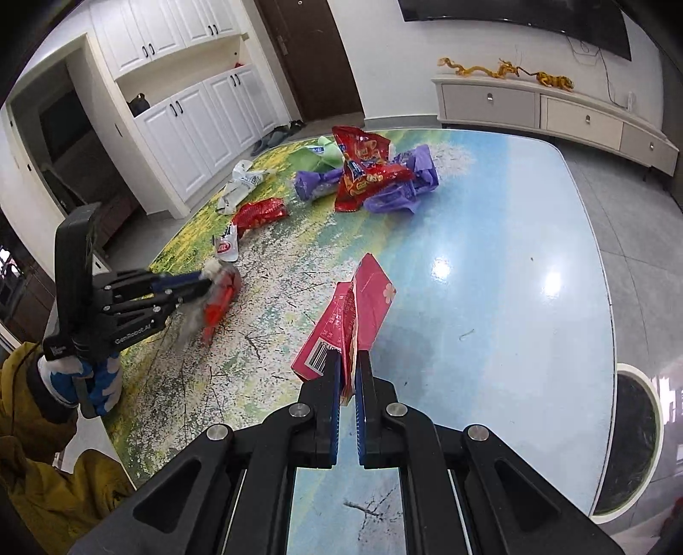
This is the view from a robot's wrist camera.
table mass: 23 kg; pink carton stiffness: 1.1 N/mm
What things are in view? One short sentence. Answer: There are crumpled wrappers and a pink carton on a table, two black grippers, a gloved hand, white cabinets, a door, a TV, a TV stand with a golden dragon-like ornament, and a bin.
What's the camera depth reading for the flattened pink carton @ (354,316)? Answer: 12.8 centimetres
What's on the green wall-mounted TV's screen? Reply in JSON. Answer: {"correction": "The wall-mounted TV is black, not green", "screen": "dark, with no picture showing"}
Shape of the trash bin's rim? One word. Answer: Round
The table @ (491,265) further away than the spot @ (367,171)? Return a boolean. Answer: False
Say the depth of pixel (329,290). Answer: 20.6 centimetres
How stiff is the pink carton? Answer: The pink carton's stiffness is 1.1 N/mm.
